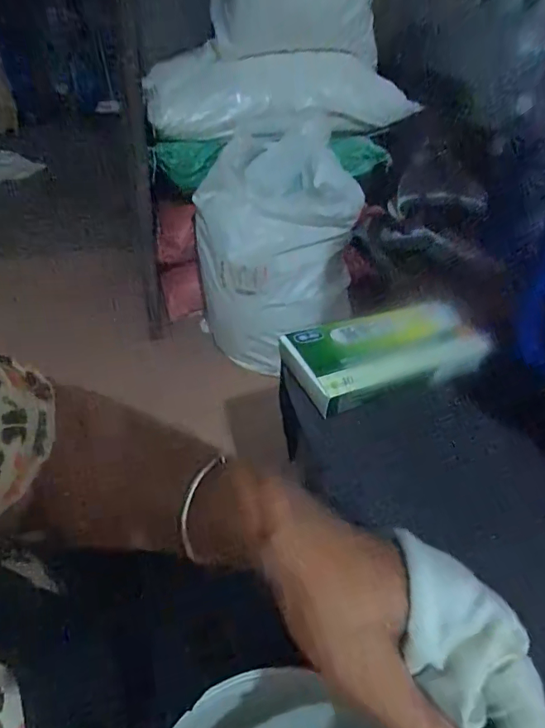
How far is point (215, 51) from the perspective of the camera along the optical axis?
1.062 m

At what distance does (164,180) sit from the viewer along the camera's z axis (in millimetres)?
1103

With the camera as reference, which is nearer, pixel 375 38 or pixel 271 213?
pixel 271 213

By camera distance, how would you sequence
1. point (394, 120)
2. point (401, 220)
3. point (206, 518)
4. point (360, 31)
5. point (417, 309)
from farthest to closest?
1. point (401, 220)
2. point (394, 120)
3. point (360, 31)
4. point (417, 309)
5. point (206, 518)

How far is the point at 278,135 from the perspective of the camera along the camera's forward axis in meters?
1.080

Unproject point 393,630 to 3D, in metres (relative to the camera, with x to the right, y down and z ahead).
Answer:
(0.048, 0.105, 0.189)

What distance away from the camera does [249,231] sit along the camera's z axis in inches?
40.16

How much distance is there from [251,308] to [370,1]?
771 millimetres

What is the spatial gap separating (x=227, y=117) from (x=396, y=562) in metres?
1.049

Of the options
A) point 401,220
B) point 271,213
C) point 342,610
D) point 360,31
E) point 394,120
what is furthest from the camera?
point 401,220

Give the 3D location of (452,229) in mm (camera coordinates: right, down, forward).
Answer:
(564, -422, 1510)

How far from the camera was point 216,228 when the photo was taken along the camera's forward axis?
105.3 centimetres

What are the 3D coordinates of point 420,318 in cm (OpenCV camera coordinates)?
(13.9, -4.3, 45.3)

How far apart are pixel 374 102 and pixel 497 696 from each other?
1318mm

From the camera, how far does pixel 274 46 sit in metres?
1.060

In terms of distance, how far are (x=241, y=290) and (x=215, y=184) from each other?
22.9 cm

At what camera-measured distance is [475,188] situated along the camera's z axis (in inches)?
55.52

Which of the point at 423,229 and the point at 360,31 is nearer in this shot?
the point at 360,31

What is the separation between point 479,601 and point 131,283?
1.206 meters

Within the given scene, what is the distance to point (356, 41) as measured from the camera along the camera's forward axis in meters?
1.159

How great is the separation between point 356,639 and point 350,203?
96.5cm

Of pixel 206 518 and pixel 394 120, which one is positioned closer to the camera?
pixel 206 518

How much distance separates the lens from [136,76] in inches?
43.35
